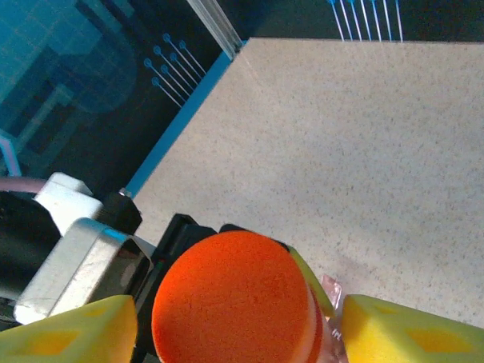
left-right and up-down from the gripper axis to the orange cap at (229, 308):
0.3 centimeters left and 0.8 centimeters up
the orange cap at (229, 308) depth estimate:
8.4 centimeters
